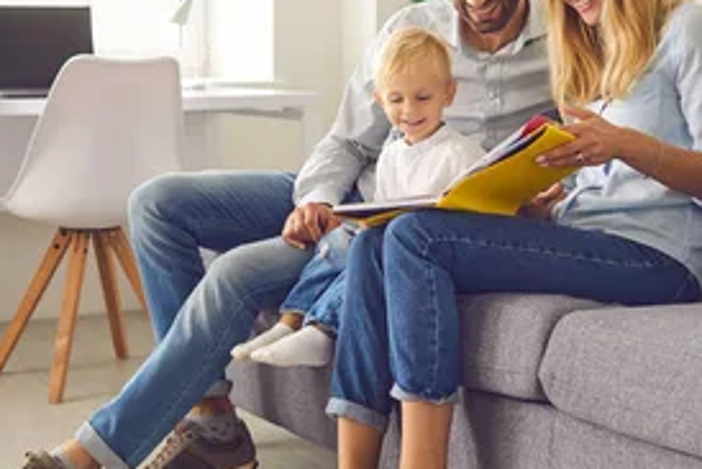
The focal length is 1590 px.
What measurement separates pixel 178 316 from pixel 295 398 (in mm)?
266

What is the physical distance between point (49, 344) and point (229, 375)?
1.31 metres

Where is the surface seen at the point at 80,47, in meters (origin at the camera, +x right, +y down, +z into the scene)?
(-0.67, -0.46, 3.93)

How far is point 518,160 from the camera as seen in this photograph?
2159 mm

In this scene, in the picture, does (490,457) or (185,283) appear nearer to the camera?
(490,457)

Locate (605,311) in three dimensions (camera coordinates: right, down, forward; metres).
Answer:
(0.35, 0.10, 2.18)

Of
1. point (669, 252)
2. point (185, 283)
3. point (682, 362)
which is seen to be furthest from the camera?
point (185, 283)

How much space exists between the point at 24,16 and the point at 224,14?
3.06ft

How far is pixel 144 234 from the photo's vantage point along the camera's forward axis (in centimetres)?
283

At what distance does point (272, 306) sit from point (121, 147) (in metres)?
1.00

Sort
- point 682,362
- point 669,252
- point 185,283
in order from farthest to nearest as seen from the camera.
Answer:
1. point 185,283
2. point 669,252
3. point 682,362

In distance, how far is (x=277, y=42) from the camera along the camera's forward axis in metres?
4.50

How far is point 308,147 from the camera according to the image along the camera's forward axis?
404 centimetres

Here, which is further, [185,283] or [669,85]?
[185,283]

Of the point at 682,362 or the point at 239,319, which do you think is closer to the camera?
the point at 682,362

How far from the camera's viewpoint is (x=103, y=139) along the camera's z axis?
3.47 m

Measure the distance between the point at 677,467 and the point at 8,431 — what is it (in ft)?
5.36

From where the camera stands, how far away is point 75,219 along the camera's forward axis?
139 inches

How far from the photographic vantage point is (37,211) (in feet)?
11.6

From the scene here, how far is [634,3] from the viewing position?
2376 mm

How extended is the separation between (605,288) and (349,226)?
1.52 feet

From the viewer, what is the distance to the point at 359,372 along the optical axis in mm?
2298

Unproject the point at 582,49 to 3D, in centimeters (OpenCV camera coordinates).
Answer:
(36, -29, 247)
